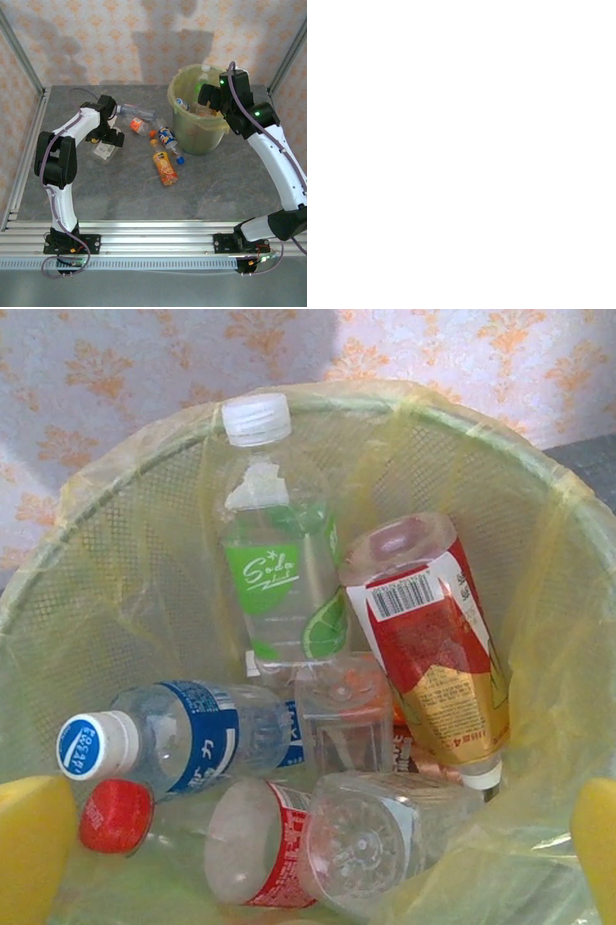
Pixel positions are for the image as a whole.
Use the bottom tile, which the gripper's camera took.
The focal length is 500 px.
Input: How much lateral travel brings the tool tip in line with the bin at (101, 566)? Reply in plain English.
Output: It's 11.7cm to the left.
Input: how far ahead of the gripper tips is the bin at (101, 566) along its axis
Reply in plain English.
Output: 17.9cm from the fingertips.
